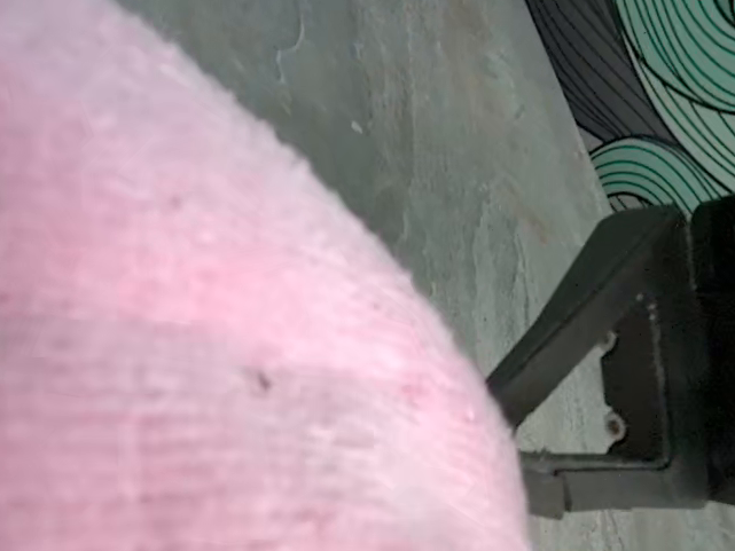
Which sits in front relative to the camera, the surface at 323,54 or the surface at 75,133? surface at 75,133
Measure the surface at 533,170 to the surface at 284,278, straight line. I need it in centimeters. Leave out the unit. 59.8
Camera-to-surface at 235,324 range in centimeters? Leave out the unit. 6.7
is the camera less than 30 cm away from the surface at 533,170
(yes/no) No
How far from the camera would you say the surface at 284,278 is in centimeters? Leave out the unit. 7.3
